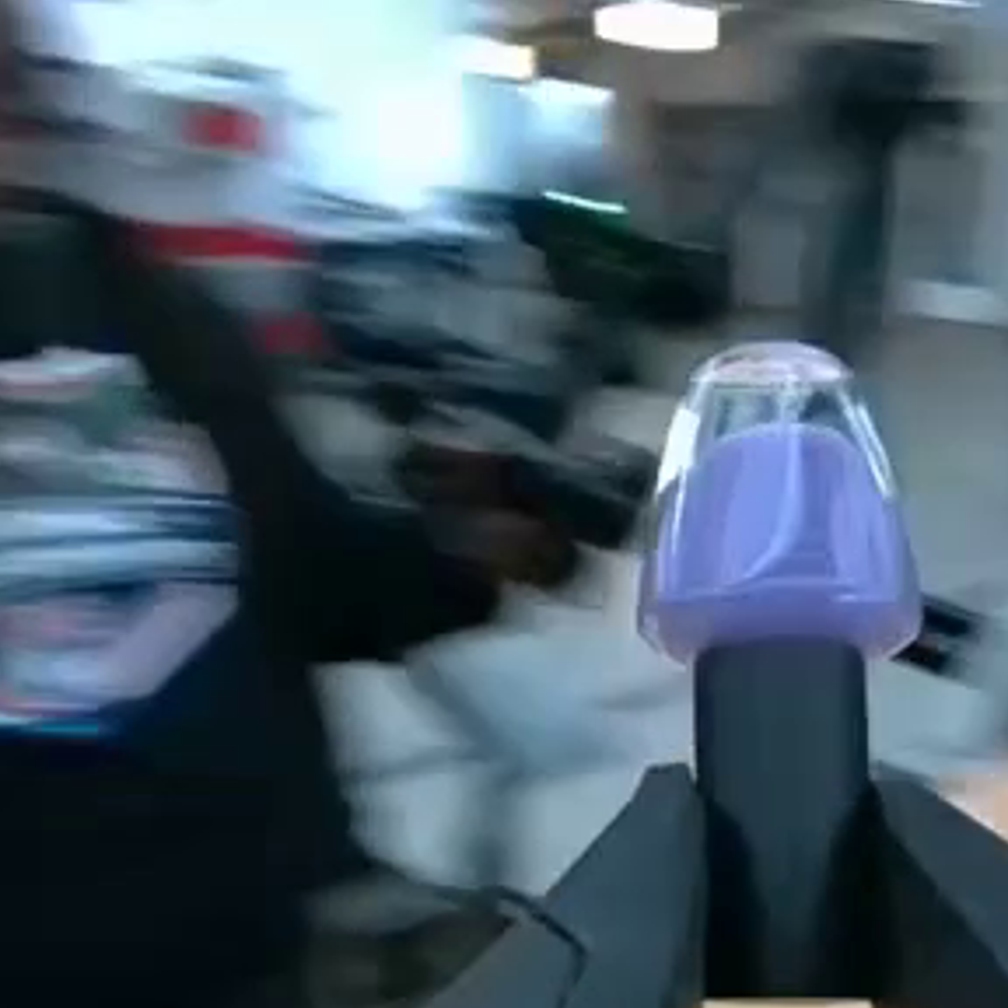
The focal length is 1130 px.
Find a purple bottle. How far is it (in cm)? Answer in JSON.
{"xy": [778, 561], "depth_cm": 10.0}
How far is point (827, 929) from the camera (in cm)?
9.2
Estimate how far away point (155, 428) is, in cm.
47.7
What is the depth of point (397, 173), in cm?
348.7
